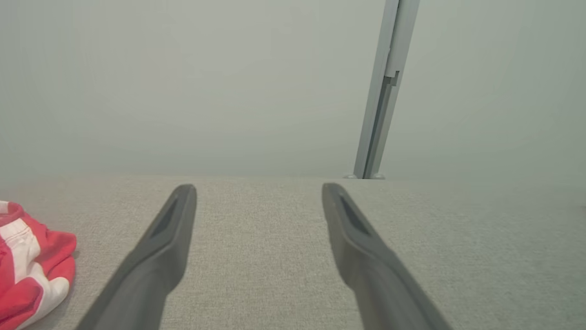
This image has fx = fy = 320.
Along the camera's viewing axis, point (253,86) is 0.691 m out.
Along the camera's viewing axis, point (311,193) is 0.445 m out.
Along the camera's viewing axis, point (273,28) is 0.650 m out.
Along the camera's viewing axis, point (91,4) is 0.558 m out.
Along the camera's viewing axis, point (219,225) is 0.346 m out.
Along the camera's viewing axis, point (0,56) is 0.558 m out.
